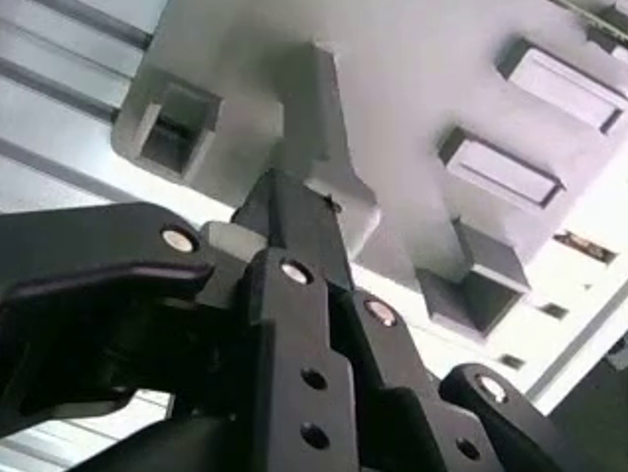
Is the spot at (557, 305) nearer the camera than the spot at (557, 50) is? no
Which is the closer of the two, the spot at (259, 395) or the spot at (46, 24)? the spot at (259, 395)
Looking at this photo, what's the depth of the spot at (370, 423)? approximately 111 millimetres
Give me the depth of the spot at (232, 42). approximately 347 millimetres
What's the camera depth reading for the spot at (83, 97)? approximately 362 millimetres
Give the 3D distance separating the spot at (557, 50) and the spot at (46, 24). approximately 226 millimetres
